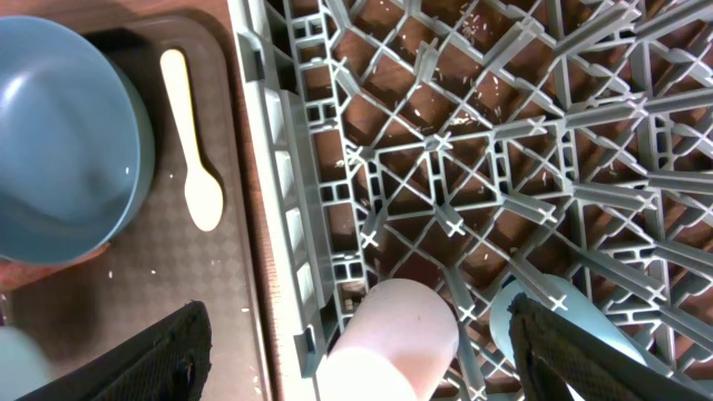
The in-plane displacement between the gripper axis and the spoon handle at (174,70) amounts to 6.2 inches to the left and 1.7 inches up.
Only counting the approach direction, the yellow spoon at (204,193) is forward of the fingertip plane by 8.8 inches.
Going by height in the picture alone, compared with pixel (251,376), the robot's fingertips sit higher.
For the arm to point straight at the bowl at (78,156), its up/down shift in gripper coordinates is 1.3 inches down.
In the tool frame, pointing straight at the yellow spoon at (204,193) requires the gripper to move down.
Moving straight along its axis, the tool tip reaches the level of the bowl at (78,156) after 9.9 inches.
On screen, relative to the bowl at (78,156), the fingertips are lower.
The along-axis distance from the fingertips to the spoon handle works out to 10.2 inches.
